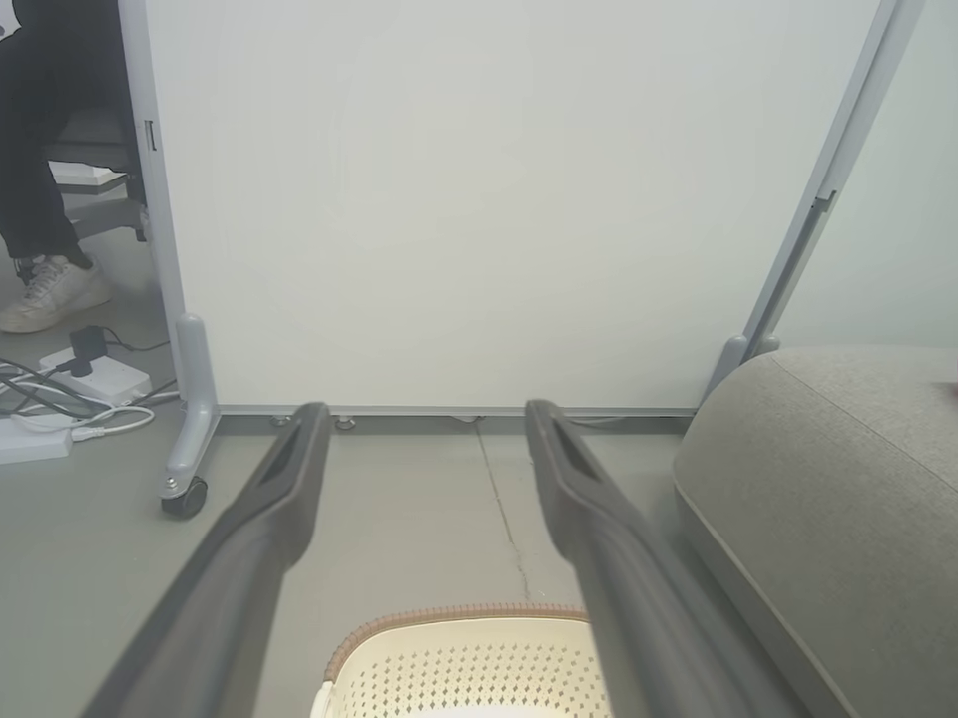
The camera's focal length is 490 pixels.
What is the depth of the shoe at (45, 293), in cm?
110.7
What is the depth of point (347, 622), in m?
0.543
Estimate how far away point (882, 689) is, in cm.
37.8
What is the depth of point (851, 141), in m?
0.707
